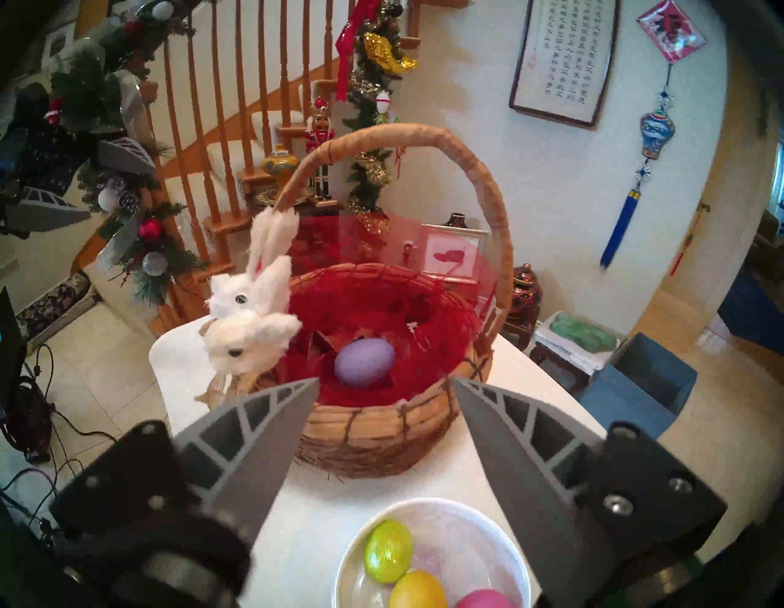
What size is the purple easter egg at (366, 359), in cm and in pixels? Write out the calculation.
True size ≈ 5.3 cm
Edges: (336, 376), (392, 346)
Size in the image = √((392 − 336)² + (376 − 346)²) = 64 px
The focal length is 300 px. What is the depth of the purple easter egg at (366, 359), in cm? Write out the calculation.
Depth = focal length × true size / size in the image = 300 × 5.3 / 64 = 24.8 cm
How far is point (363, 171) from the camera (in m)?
1.237
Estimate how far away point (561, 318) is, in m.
1.258
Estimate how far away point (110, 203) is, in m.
0.681
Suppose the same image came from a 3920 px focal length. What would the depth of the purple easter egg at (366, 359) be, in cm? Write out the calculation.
Depth = focal length × true size / size in the image = 3920 × 5.3 / 64 = 324.6 cm
